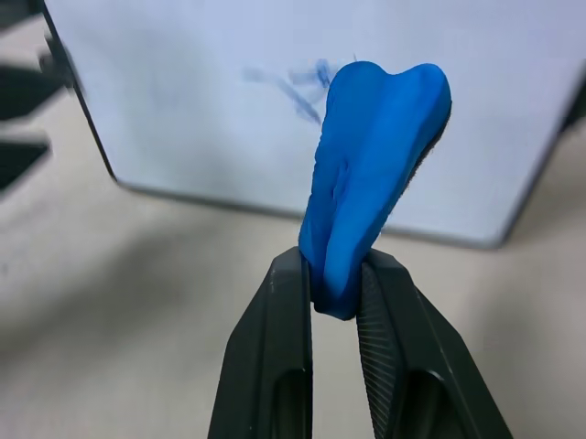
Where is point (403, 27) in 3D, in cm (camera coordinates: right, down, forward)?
(5.2, -8.7, 16.3)

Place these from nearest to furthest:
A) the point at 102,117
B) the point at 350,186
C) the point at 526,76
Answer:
the point at 350,186
the point at 526,76
the point at 102,117

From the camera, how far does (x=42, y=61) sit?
8.82 inches

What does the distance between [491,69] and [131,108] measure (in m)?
0.21

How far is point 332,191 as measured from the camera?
84 millimetres

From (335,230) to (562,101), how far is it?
15.4 cm

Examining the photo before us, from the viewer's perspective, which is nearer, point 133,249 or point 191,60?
point 191,60

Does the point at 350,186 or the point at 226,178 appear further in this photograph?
the point at 226,178

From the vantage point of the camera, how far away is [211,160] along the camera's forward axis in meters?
0.24

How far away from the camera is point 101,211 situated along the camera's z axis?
0.28 m

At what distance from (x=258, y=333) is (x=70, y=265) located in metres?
0.24

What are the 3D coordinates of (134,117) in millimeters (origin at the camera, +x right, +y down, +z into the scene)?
(-101, -67, 236)

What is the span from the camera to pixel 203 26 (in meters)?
0.18

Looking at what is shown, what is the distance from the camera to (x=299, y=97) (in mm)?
198

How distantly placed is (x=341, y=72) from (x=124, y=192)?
0.824ft

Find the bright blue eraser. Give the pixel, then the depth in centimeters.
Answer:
(375, 175), 8.2 centimeters

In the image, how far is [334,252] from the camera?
0.08 metres

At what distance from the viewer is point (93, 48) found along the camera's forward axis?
0.21 metres
